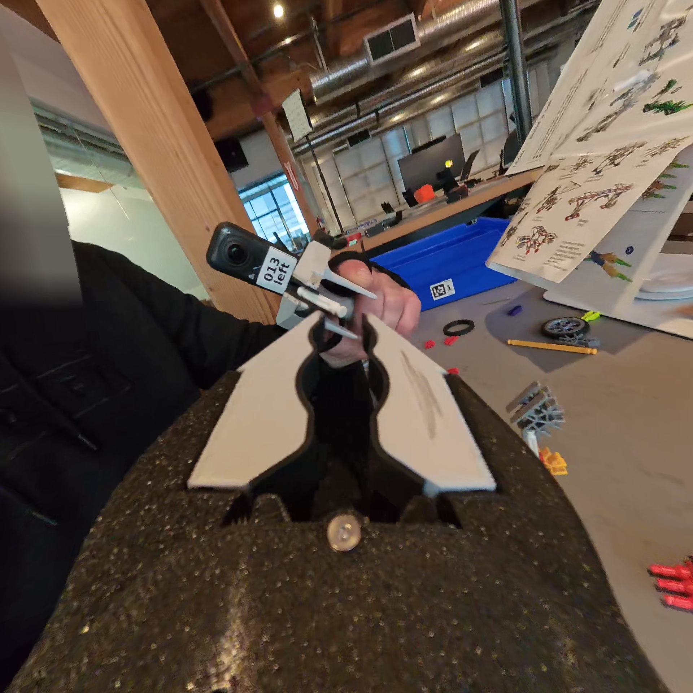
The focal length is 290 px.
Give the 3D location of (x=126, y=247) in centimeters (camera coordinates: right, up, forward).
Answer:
(-216.2, 97.2, 286.2)

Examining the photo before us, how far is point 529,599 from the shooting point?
44 millimetres

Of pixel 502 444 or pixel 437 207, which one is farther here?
pixel 437 207

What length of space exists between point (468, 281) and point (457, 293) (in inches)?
1.07

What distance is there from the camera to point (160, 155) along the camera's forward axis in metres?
0.726

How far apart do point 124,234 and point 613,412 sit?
377.9 cm

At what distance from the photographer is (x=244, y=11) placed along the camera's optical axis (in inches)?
128.72

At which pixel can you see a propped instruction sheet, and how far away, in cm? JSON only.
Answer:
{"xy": [600, 169], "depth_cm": 26.1}

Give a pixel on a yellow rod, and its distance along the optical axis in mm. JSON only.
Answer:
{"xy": [551, 347], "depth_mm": 320}

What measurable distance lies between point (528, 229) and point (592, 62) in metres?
0.286

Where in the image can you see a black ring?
(458, 327)

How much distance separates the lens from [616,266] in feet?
0.869

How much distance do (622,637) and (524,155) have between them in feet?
1.909

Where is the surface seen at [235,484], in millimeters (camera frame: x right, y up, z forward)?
(-24, -30, 63)

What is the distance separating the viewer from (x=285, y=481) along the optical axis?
0.068 m

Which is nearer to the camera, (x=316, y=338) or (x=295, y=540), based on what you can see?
(x=295, y=540)

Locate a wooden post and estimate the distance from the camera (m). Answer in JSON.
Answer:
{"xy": [150, 150], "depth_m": 0.721}

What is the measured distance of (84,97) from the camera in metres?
2.430

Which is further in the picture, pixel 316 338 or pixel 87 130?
pixel 87 130

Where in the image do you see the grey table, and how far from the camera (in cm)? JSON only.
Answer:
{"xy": [603, 480], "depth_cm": 18.9}

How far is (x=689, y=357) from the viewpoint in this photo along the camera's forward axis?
0.812 ft

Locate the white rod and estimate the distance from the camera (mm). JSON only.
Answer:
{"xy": [322, 301], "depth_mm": 155}

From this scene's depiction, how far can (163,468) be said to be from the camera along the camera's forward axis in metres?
0.066
